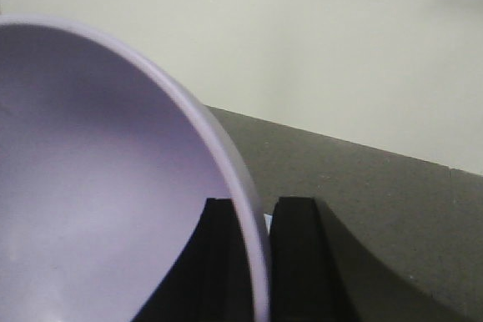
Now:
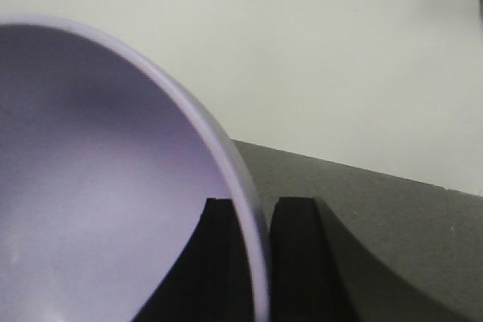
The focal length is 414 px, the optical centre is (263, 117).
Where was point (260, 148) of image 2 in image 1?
[280, 124]
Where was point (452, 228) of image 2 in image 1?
[454, 201]
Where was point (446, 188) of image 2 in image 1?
[451, 168]
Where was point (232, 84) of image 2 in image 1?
[257, 64]
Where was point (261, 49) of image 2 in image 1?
[286, 33]
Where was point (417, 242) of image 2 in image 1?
[422, 210]
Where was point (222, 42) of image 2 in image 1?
[250, 24]
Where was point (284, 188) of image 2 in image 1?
[302, 159]
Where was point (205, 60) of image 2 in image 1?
[233, 41]
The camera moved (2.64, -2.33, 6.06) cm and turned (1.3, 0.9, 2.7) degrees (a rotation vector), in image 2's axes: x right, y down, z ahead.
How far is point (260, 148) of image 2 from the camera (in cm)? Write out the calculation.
Match in image 1: (280, 124)
Lens distortion: small
With the camera's turn undone = (280, 124) rotated by (-1.3, -0.9, -2.7) degrees = (274, 133)
Parallax in y = 133 − 148 = -15 px
Pixels from centre = 133 − 117 = 16 px
Depth = (focal length × move down − pixels from centre × move ahead) / parallax = (414 × (-2.33) − 16 × 6.06) / (-15) = (-964.62 − 96.96) / (-15) = -1061.58 / (-15) = 70.8 cm
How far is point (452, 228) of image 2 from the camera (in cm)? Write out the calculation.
Match in image 1: (454, 201)
Lens distortion: small
With the camera's turn undone = (454, 201) rotated by (-1.3, -0.9, -2.7) degrees = (451, 201)
Parallax in y = 201 − 228 = -27 px
Pixels from centre = 201 − 117 = 84 px
Depth = (focal length × move down − pixels from centre × move ahead) / parallax = (414 × (-2.33) − 84 × 6.06) / (-27) = (-964.62 − 509.04) / (-27) = -1473.66 / (-27) = 54.6 cm
